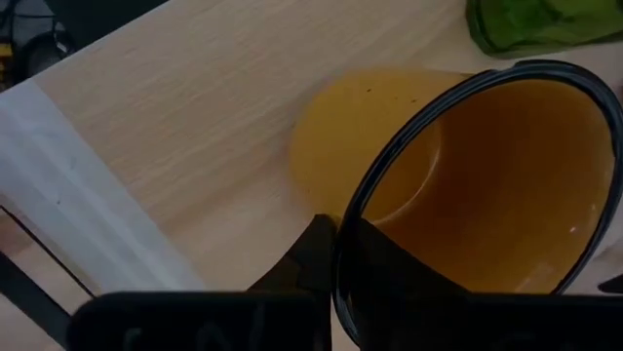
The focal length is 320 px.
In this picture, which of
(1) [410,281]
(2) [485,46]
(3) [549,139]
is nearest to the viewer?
(1) [410,281]

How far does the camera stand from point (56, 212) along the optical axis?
6.01 inches

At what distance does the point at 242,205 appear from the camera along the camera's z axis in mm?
176

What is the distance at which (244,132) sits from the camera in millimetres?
171

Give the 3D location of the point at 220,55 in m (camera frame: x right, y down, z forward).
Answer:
(-0.047, -0.062, 0.163)

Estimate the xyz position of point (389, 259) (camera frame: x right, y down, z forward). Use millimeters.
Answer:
(18, 19, 72)

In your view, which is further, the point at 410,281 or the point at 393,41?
the point at 393,41

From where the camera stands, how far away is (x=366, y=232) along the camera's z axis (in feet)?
0.29

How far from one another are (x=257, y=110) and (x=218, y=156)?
0.106 ft

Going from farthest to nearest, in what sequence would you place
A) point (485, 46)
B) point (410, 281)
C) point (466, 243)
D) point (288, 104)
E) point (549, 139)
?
point (485, 46)
point (288, 104)
point (466, 243)
point (549, 139)
point (410, 281)

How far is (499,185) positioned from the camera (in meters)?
0.15

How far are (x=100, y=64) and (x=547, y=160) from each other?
0.21 meters

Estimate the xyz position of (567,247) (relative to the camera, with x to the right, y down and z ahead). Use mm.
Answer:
(106, 30, 128)

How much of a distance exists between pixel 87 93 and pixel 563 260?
224mm

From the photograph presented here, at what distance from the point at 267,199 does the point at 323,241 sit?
0.10 metres

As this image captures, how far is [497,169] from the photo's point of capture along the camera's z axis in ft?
0.49

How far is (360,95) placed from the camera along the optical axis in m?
0.18

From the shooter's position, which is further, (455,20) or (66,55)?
(455,20)

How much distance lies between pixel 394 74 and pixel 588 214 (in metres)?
0.11

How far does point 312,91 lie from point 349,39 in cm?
3.6

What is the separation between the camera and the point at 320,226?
9.4cm

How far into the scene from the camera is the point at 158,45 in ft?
0.51
